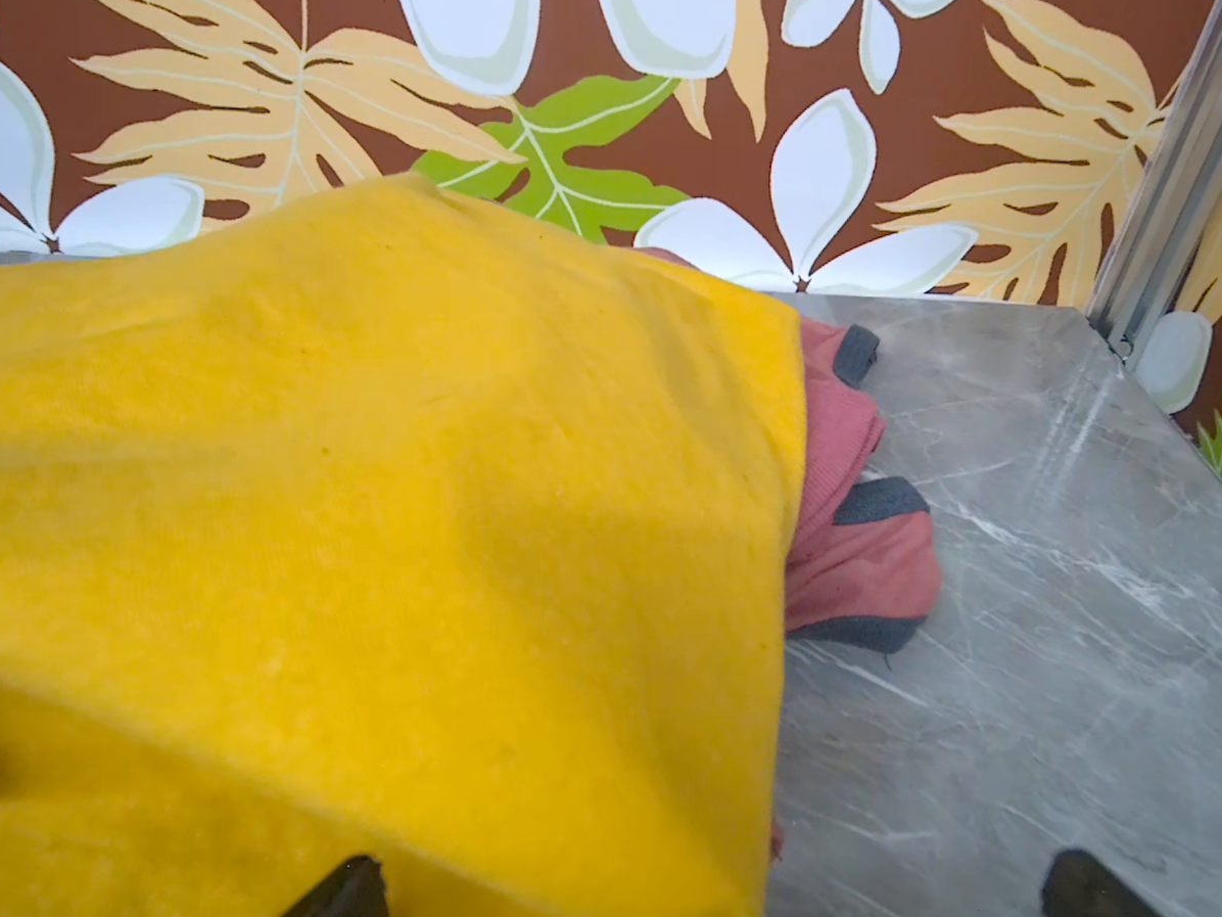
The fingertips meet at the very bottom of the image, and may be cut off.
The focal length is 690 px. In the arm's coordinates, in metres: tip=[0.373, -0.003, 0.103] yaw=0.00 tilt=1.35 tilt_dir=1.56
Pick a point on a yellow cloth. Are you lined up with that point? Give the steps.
Yellow cloth: at (266, 550)
Spot straight below the gripper: (703, 893)
Gap right in the picture ~ -0.058 m
Gap up in the picture ~ 0.025 m
Picture right, in the arm's axes = (cos(yaw), sin(yaw)) = (cos(0.00), sin(0.00)) = (1.000, 0.000)
Picture up, in the arm's axes = (-sin(yaw), cos(yaw)) = (0.000, 1.000)
Move = gap right * picture right + gap up * picture up = -0.058 * (1.000, 0.000) + 0.025 * (0.000, 1.000) = (-0.058, 0.025) m
Target = tip + move = (0.373, -0.003) + (-0.058, 0.025) = (0.315, 0.022) m
Distance to move = sqrt((-0.058)**2 + 0.025**2) = 0.063 m
Lined up (within 0.02 m)? 0.063 >= 0.02, so no
